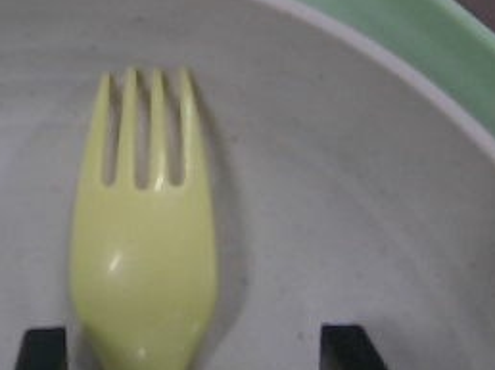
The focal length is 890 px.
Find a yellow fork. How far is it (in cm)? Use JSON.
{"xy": [142, 232], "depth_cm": 15.7}
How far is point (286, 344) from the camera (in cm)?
16.3
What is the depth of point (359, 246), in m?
0.165
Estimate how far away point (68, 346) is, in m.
0.164
